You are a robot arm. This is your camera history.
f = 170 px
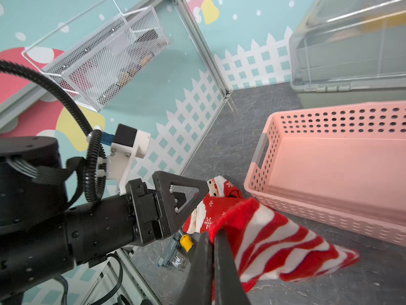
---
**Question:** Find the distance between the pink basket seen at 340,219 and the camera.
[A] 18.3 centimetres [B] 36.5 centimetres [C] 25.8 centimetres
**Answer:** C

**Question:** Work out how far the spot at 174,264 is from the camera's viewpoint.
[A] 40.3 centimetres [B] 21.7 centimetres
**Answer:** A

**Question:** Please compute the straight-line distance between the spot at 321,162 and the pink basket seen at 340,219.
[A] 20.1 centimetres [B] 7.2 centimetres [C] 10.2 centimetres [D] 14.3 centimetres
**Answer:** D

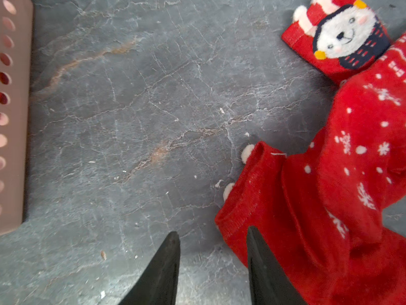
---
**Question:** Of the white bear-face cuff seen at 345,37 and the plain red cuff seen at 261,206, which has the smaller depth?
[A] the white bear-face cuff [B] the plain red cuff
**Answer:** B

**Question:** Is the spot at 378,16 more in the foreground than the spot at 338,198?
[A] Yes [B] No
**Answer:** B

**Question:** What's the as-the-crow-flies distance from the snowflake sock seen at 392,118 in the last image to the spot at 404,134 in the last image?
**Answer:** 1.6 centimetres

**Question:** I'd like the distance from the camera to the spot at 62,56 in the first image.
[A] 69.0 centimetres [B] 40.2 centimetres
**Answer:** B

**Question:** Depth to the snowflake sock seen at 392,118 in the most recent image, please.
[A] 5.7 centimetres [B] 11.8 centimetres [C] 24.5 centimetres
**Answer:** B

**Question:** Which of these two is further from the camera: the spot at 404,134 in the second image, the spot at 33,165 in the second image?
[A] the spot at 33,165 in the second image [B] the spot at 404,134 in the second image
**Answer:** A

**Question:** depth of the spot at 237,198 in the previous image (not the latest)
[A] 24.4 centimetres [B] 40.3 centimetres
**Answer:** B

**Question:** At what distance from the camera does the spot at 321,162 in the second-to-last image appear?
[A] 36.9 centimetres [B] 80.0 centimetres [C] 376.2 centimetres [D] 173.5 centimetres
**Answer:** A

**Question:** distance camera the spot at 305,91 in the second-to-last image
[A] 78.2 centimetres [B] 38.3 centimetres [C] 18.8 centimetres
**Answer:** B

